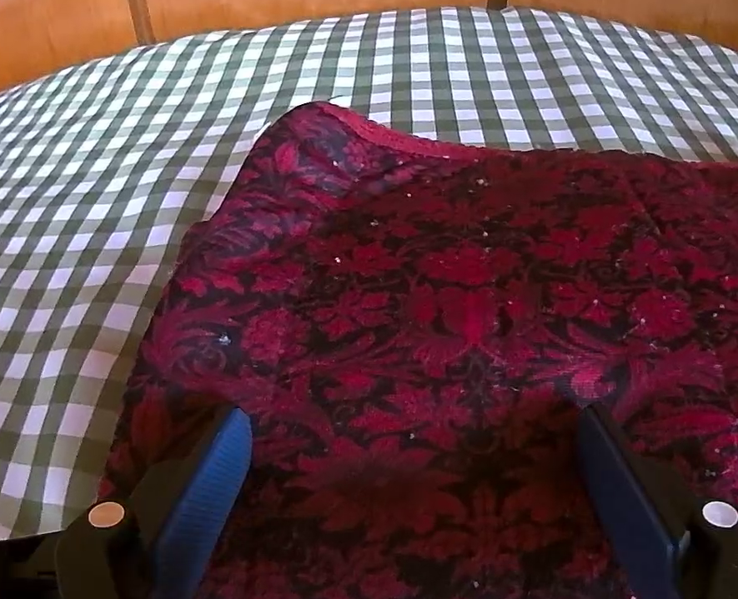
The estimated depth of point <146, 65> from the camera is 43.1 cm.
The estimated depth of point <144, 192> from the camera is 30.1 cm.
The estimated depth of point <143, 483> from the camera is 8.4 cm.
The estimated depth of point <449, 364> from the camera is 13.1 cm.
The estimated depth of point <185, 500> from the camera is 8.1 cm.
